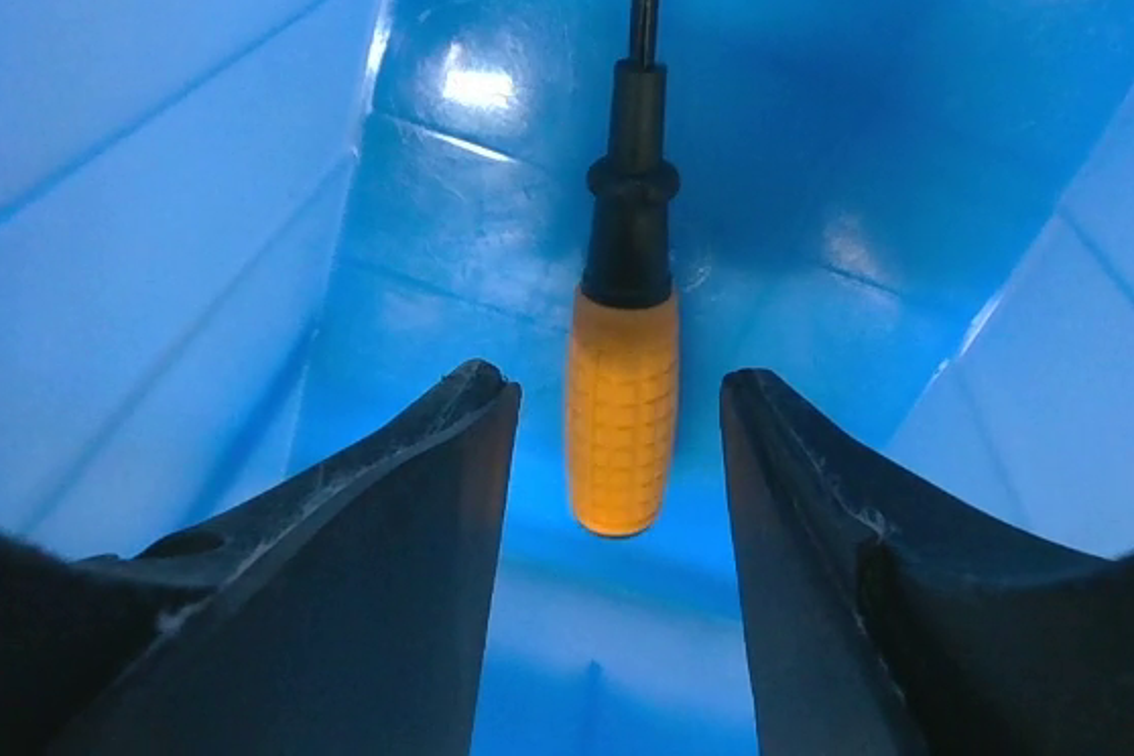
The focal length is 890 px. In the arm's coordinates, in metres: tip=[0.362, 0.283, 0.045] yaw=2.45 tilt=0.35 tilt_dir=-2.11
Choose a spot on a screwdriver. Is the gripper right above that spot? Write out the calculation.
Screwdriver: pixel (622, 427)
Where the gripper would land: (616, 345)
Error right in the picture ~ 0.001 m
Error up in the picture ~ -0.017 m
Picture right, in the arm's axes = (cos(yaw), sin(yaw)) = (cos(2.45), sin(2.45)) = (-0.770, 0.638)
Picture up, in the arm's axes = (-sin(yaw), cos(yaw)) = (-0.638, -0.770)
Move = error right * picture right + error up * picture up = 0.001 * (-0.770, 0.638) + (-0.017) * (-0.638, -0.770) = (0.010, 0.014) m
New position = tip + move = (0.362, 0.283) + (0.010, 0.014) = (0.372, 0.297) m
Distance to move = sqrt(0.010**2 + 0.014**2) = 0.017 m
Lined up (within 0.02 m)? 0.017 < 0.02, so yes
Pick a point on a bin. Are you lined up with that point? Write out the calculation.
Bin: pixel (82, 127)
Where the gripper would land: (616, 345)
Error right in the picture ~ -0.039 m
Error up in the picture ~ 0.065 m
Picture right, in the arm's axes = (cos(yaw), sin(yaw)) = (cos(2.45), sin(2.45)) = (-0.770, 0.638)
Picture up, in the arm's axes = (-sin(yaw), cos(yaw)) = (-0.638, -0.770)
Move = error right * picture right + error up * picture up = -0.039 * (-0.770, 0.638) + 0.065 * (-0.638, -0.770) = (-0.011, -0.075) m
New position = tip + move = (0.362, 0.283) + (-0.011, -0.075) = (0.351, 0.208) m
Distance to move = sqrt((-0.011)**2 + (-0.075)**2) = 0.076 m
Lined up (within 0.02 m)? 0.076 >= 0.02, so no
